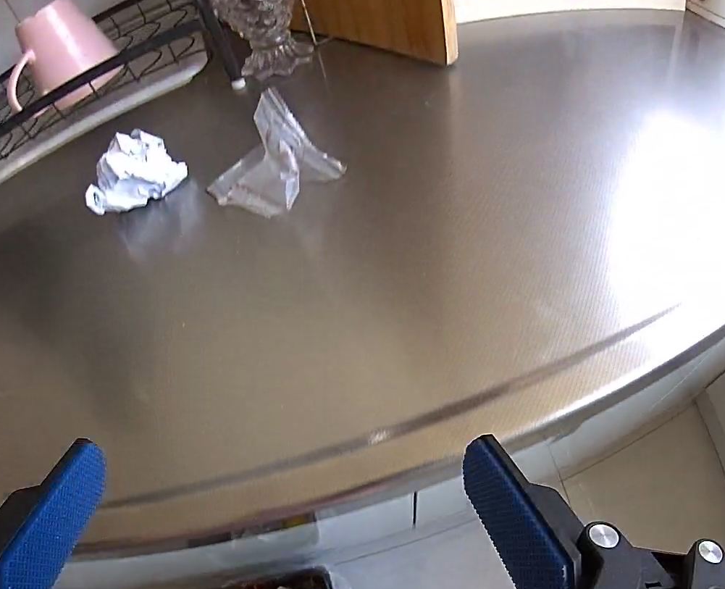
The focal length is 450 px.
farther from lens, the surface at 53,92 or the surface at 430,373	The surface at 53,92
less depth (the surface at 410,482 vs the bag)	The surface at 410,482
the ball depth (from camera)	25 cm
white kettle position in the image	Not in frame
